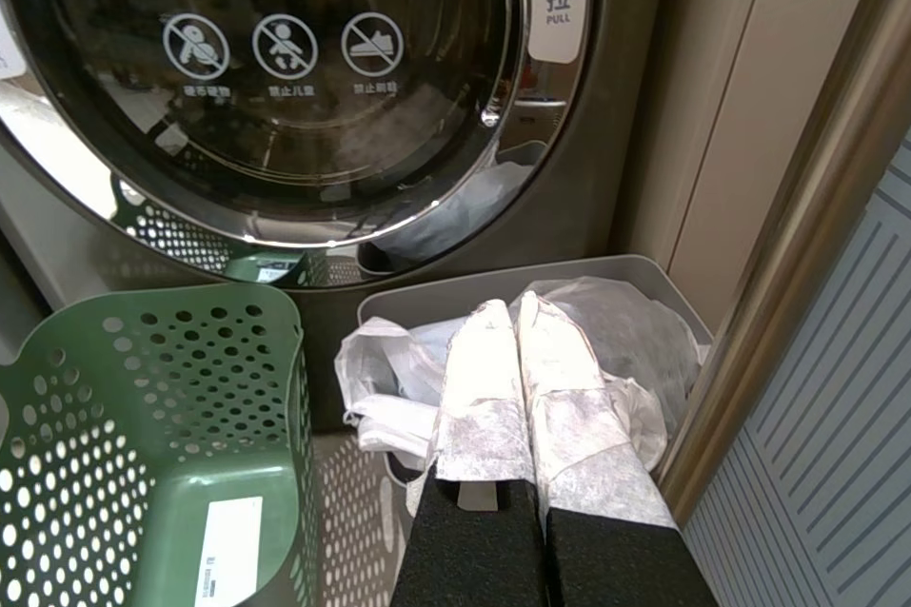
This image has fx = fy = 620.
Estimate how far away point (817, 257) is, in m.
0.302
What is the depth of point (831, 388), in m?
0.317
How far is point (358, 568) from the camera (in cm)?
76.8
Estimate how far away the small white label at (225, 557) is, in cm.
79.9
